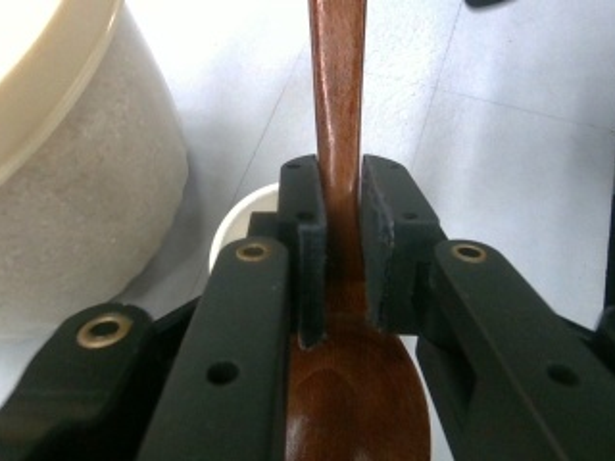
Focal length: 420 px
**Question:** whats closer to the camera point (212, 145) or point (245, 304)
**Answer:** Point (245, 304).

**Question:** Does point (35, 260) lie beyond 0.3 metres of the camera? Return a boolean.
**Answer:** False

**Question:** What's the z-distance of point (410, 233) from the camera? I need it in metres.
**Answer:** 0.085 metres.

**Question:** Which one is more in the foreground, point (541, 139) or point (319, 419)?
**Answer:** Point (319, 419).

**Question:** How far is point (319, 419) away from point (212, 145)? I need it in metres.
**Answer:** 0.194 metres.

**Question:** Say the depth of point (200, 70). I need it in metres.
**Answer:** 0.280 metres.

